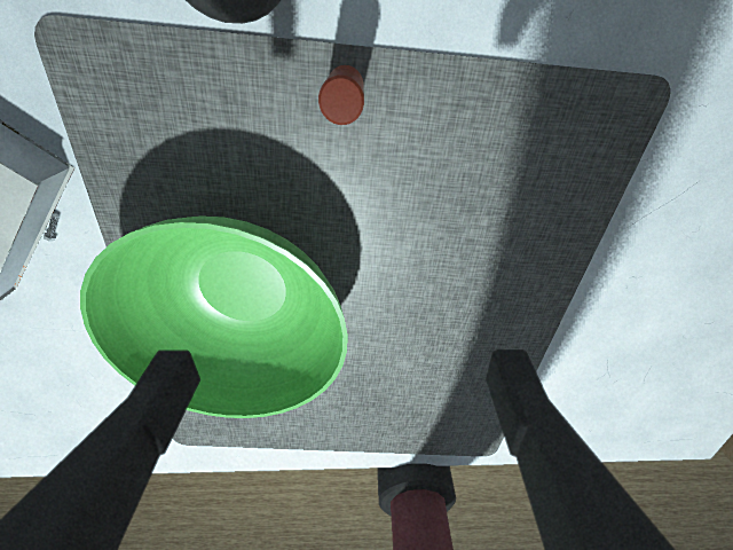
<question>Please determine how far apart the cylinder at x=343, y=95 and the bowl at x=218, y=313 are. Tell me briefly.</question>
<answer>About 19.8 cm, straight-line.</answer>
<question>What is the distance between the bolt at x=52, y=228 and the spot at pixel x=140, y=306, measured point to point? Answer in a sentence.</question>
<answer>I get 7.7 cm.</answer>
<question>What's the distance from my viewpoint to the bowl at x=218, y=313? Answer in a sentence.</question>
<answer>It's about 28.9 cm away.</answer>
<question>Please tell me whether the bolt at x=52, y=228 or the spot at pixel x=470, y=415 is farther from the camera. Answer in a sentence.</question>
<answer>That would be the spot at pixel x=470, y=415.</answer>
